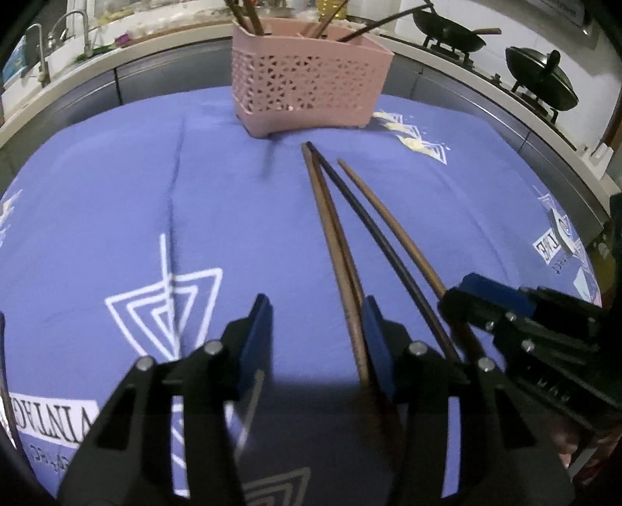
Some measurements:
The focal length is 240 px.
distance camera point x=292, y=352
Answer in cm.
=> around 11.7 centimetres
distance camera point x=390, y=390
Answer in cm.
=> around 6.7 centimetres
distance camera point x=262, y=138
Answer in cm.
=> around 21.8 centimetres
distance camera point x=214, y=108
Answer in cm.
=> around 25.1 centimetres
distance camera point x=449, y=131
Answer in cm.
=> around 34.6 centimetres
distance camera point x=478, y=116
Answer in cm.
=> around 49.2 centimetres
